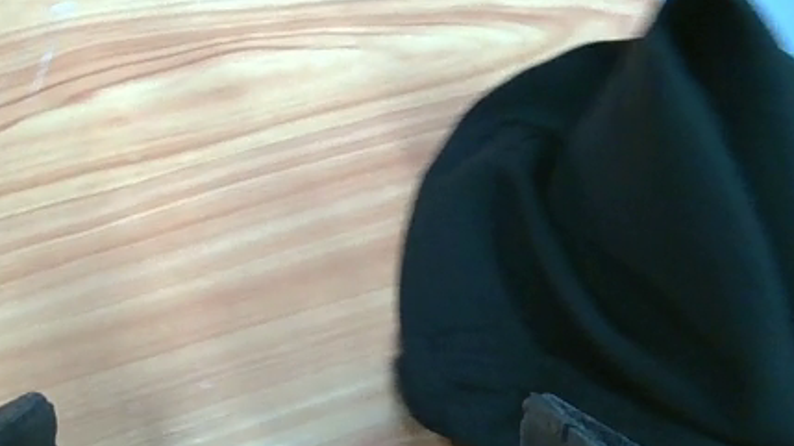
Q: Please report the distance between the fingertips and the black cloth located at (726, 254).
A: approx. 86 millimetres
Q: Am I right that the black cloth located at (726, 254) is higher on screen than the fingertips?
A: yes
